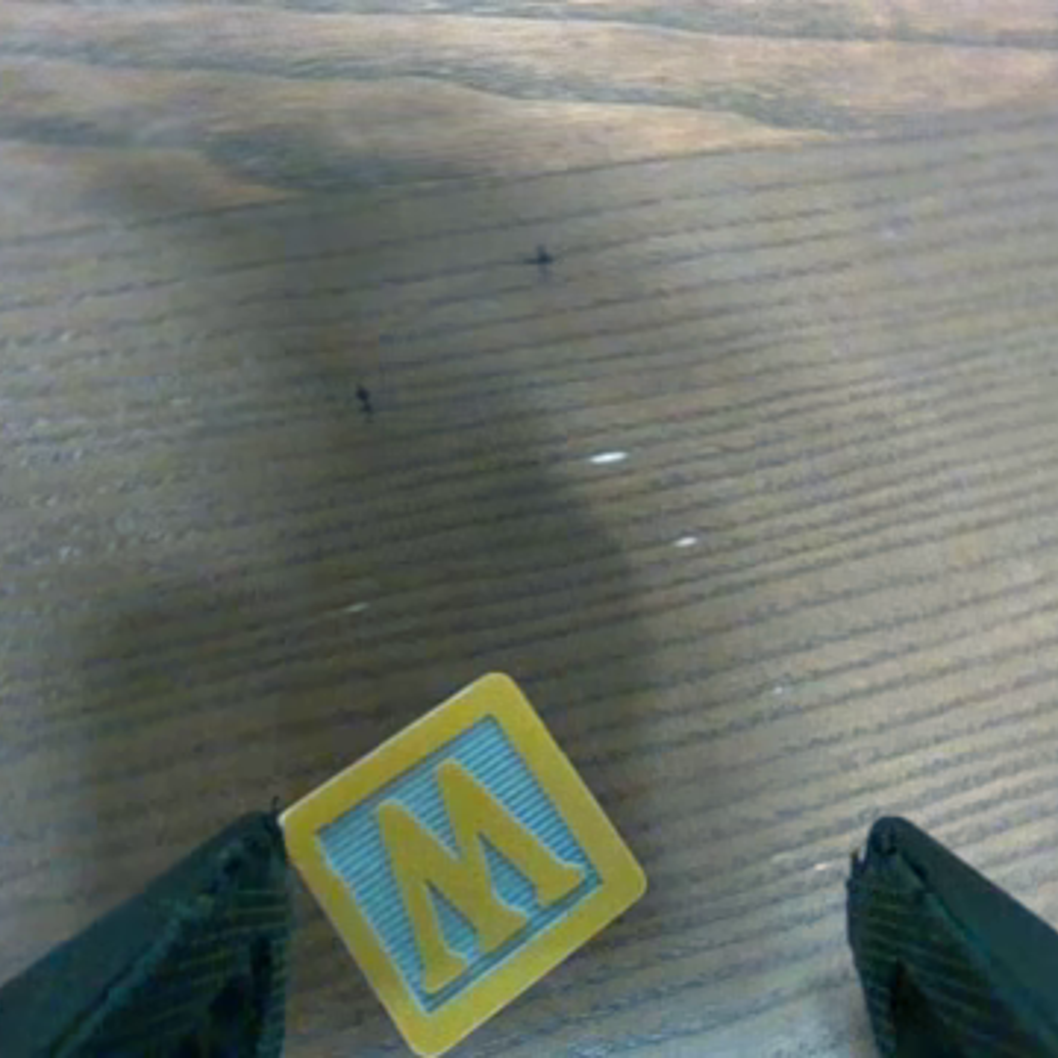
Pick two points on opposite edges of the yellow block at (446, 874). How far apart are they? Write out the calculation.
Physical size ≈ 2.9 cm
Opposite edges: (347, 942), (583, 782)
Apparent size = √((583 - 347)² + (942 - 782)²) = 285 px
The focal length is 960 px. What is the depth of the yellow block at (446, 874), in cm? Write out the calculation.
Distance = focal length · physical size / apparent size = 960 · 2.9 / 285 = 9.8 cm
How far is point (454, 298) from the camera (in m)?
0.15
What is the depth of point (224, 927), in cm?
7.9
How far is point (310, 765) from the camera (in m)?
0.13
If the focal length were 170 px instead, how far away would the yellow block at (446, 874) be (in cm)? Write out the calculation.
Distance = focal length · physical size / apparent size = 170 · 2.9 / 285 = 1.7 cm
